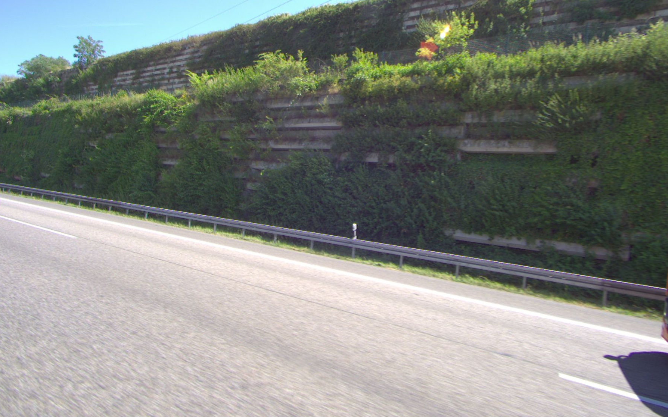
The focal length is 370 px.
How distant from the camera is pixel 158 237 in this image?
13.3 metres

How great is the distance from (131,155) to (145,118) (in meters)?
2.95

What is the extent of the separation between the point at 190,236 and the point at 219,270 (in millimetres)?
7568

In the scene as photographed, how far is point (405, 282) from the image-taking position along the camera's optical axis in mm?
9962

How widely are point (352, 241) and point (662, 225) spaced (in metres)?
10.2

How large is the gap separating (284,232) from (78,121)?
2945 centimetres

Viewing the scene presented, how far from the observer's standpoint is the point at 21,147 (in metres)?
40.4

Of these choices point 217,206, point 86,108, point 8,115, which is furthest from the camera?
point 8,115

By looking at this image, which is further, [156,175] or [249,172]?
[156,175]

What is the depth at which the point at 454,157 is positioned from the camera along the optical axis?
16.0 m

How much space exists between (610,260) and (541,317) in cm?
702

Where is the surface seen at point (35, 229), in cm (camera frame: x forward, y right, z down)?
(1113, -907, 63)

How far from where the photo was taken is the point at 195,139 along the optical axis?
24721mm

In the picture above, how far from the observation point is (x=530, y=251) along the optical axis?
1441cm

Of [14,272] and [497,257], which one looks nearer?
[14,272]

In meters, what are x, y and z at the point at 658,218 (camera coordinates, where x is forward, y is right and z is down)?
(12.15, 10.67, 0.33)

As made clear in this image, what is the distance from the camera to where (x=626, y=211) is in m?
12.6

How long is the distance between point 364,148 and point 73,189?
91.2 feet

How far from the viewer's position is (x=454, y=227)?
15.2 metres

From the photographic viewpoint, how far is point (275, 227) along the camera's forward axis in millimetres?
18677

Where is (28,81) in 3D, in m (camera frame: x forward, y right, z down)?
(57.18, -47.11, -18.90)

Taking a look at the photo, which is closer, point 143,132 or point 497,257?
point 497,257

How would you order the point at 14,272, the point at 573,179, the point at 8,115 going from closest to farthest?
the point at 14,272 → the point at 573,179 → the point at 8,115
